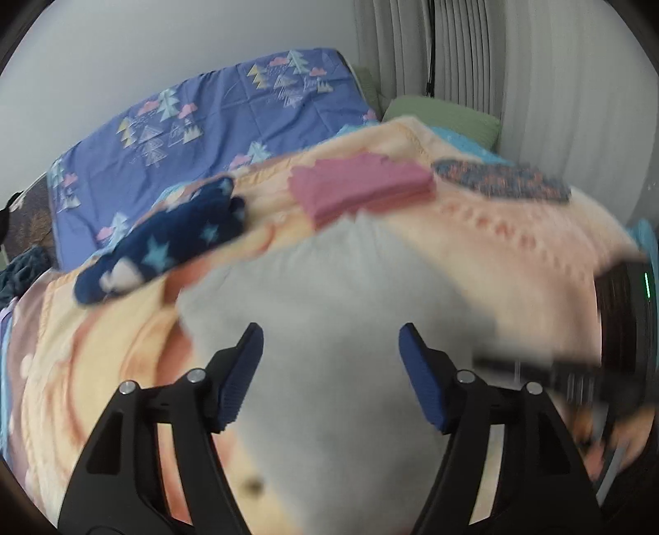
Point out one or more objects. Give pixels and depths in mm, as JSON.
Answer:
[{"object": "peach blanket", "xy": [515, 231], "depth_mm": 265}, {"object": "grey garment", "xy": [342, 296], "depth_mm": 236}, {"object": "purple tree-print sheet", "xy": [206, 136], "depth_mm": 782}, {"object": "green pillow", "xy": [445, 119], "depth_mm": 776}]

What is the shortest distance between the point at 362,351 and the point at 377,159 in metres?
0.420

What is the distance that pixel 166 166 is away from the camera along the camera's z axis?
29.05 inches

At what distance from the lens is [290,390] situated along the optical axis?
0.581 ft

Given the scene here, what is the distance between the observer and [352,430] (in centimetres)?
14.7

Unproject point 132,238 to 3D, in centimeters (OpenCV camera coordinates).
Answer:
(-30.3, -3.7, 29.8)

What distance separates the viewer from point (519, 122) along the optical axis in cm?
66.8

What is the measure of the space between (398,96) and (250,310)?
135.2 cm

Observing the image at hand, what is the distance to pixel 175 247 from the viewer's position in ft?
1.007

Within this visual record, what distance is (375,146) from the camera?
59.2 centimetres

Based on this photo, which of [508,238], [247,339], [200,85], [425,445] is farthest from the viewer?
[200,85]

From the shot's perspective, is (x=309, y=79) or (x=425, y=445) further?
(x=309, y=79)

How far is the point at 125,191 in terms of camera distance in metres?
0.683

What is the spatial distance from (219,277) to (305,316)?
0.121 meters

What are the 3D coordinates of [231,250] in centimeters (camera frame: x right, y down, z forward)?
(-13.3, -1.7, 32.3)

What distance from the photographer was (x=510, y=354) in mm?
143

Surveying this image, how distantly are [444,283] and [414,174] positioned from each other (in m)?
0.187

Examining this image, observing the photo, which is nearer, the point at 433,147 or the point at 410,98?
the point at 433,147
